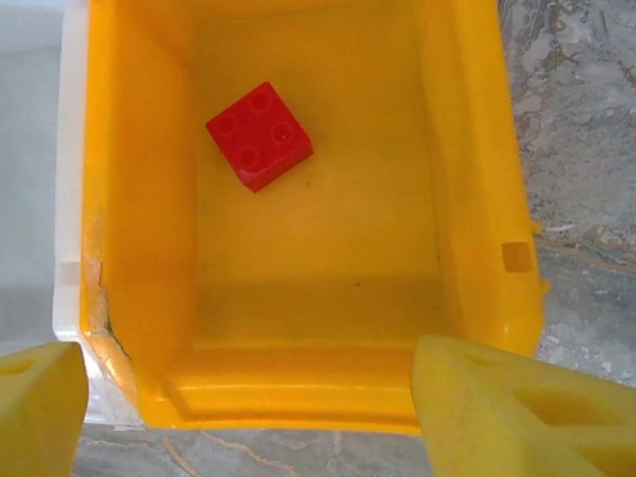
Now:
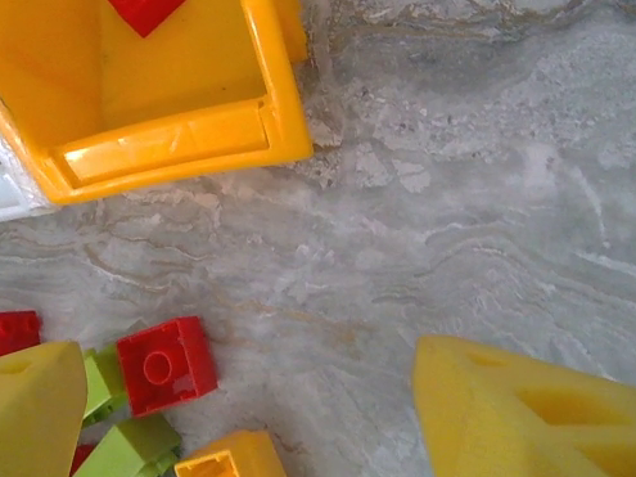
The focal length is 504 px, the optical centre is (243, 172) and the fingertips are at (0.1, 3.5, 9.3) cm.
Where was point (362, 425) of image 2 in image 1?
out of view
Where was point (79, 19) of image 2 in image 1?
[181, 169]
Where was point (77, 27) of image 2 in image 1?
[180, 181]
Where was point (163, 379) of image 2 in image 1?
out of view
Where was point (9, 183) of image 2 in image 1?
[97, 401]
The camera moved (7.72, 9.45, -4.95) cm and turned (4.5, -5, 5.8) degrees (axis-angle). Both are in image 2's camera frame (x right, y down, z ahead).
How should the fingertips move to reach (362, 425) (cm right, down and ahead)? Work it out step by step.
In image 1: out of view, so can't triangulate
Depth ≈ 19.3 cm
Right of the camera = (x − centre x) × depth ÷ focal length = (362 − 243) × 19.3 ÷ 504 = 4.6 cm
Down from the camera = (y − centre y) × depth ÷ focal length = (425 − 172) × 19.3 ÷ 504 = 9.7 cm
Offset = (right, down, depth) − fingertips = (4.6, 9.7, 19.3) − (0.1, 3.5, 9.3) = (4.5, 6.2, 10.0) cm
If I closed now, would that point be between the fingertips? no
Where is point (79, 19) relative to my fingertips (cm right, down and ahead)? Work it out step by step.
In image 1: (181, 169)
Lens distortion: small
Corrected for the turn = (181, 169) rotated by (-4.5, 5, -5.8) degrees = (227, 213)
Parallax in y = 213 − 19 = 194 px
Pixels from centre = 213 − 172 = 41 px
Depth = (focal length × move down − pixels from centre × move ahead) ÷ parallax = (504 × 9.45 − 41 × (-4.95)) ÷ 194 = (4762.8 − (-202.95)) ÷ 194 = 4965.75 ÷ 194 = 25.6 cm
Right of the camera = (x − centre x) × depth ÷ focal length = (79 − 243) × 25.6 ÷ 504 = -8.3 cm
Down from the camera = (y − centre y) × depth ÷ focal length = (19 − 172) × 25.6 ÷ 504 = -7.8 cm
Offset = (right, down, depth) − fingertips = (-8.3, -7.8, 25.6) − (0.1, 3.5, 9.3) = (-8.4, -11.3, 16.3) cm
If I closed now, would that point be between the fingertips? no
